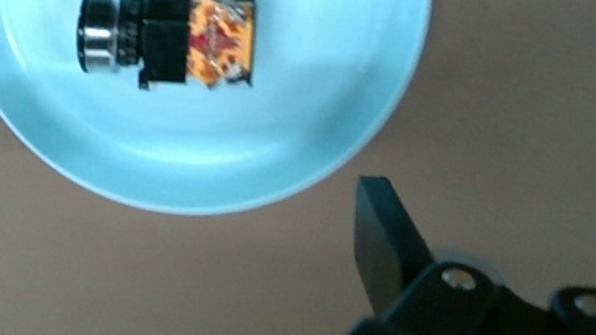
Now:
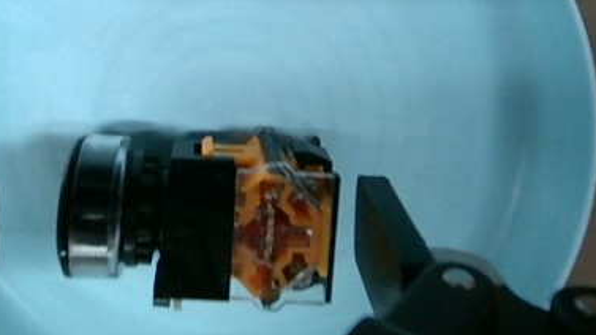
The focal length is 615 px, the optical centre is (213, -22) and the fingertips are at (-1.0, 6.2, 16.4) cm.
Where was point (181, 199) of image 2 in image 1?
[155, 19]
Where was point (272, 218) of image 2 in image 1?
[214, 33]
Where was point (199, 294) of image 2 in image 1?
[167, 78]
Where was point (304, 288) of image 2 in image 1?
[234, 77]
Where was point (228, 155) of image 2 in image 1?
out of view
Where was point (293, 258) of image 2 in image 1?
[227, 58]
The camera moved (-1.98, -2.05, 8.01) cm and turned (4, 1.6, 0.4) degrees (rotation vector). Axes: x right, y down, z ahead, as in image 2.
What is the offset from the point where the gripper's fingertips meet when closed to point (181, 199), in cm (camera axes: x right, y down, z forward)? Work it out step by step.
In image 1: (155, 19)
Lens distortion: small
Corrected for the turn = (155, 19) rotated by (-4, -1.6, -0.4) degrees = (138, 63)
Disparity in y = 63 − 199 = -136 px
Pixels from centre = 63 − (-22) = 85 px
Depth = (focal length × move down − pixels from centre × move ahead) ÷ disparity = (615 × (-2.05) − 85 × 8.01) ÷ (-136) = (-1260.75 − 680.85) ÷ (-136) = -1941.6 ÷ (-136) = 14.3 cm
Right of the camera = (x − centre x) × depth ÷ focal length = (181 − 213) × 14.3 ÷ 615 = -0.7 cm
Down from the camera = (y − centre y) × depth ÷ focal length = (199 − (-22)) × 14.3 ÷ 615 = 5.1 cm
Offset = (right, down, depth) − fingertips = (-0.7, 5.1, 14.3) − (-1.0, 6.2, 16.4) = (0.3, -1.1, -2.1) cm
Between the fingers? maybe
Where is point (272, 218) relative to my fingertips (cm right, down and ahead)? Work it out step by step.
In image 1: (214, 33)
Lens distortion: small
Corrected for the turn = (214, 33) rotated by (-4, -1.6, -0.4) degrees = (197, 77)
Disparity in y = 77 − 218 = -141 px
Pixels from centre = 77 − (-22) = 99 px
Depth = (focal length × move down − pixels from centre × move ahead) ÷ disparity = (615 × (-2.05) − 99 × 8.01) ÷ (-141) = (-1260.75 − 792.99) ÷ (-141) = -2053.74 ÷ (-141) = 14.6 cm
Right of the camera = (x − centre x) × depth ÷ focal length = (272 − 213) × 14.6 ÷ 615 = 1.4 cm
Down from the camera = (y − centre y) × depth ÷ focal length = (218 − (-22)) × 14.6 ÷ 615 = 5.7 cm
Offset = (right, down, depth) − fingertips = (1.4, 5.7, 14.6) − (-1.0, 6.2, 16.4) = (2.4, -0.5, -1.8) cm
Between the fingers? maybe
